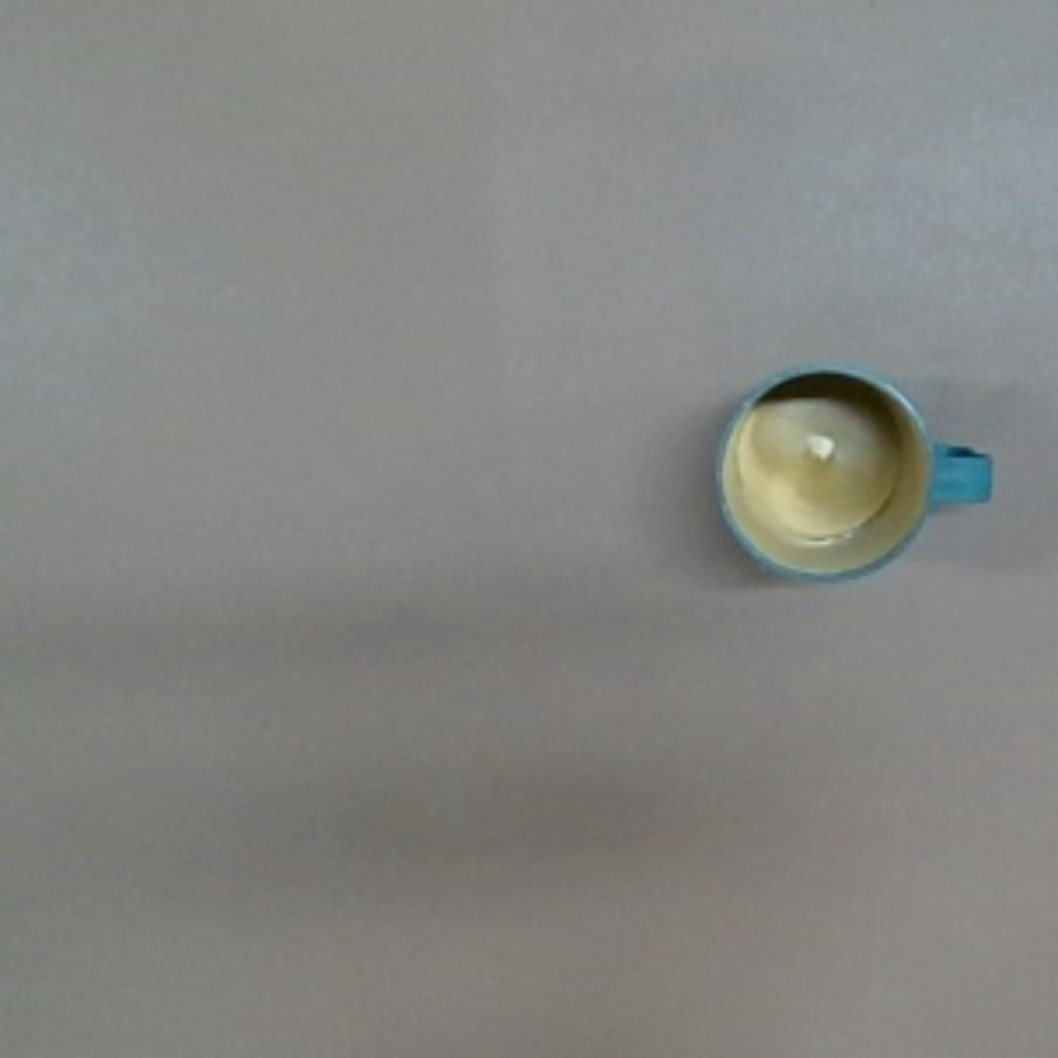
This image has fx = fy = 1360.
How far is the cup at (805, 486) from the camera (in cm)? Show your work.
Physical span ≈ 9.2 cm
Endpoints: (733, 532), (919, 414)
Span in the image = √((919 − 733)² + (532 − 414)²) = 220 px
Depth = focal length × physical span / span in the image = 1360 × 9.2 / 220 = 56.9 cm
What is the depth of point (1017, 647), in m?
0.608
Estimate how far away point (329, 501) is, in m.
0.612
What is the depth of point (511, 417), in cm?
60.1
